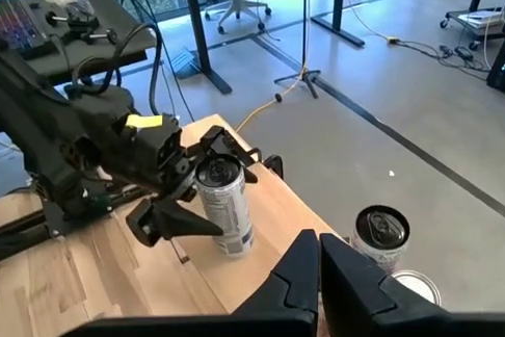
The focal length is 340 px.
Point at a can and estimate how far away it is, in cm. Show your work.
Location: (218, 172)
Endpoints: (205, 209), (246, 201)
Span in pixels = sqrt((246 - 205)^2 + (209 - 201)^2) = 42 px
Real span: about 5.1 cm
Distance = focal length * real span / span in pixels = 340 * 5.1 / 42 = 41.3 cm
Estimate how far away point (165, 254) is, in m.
0.661
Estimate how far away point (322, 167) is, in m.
2.031
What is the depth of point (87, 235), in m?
0.692
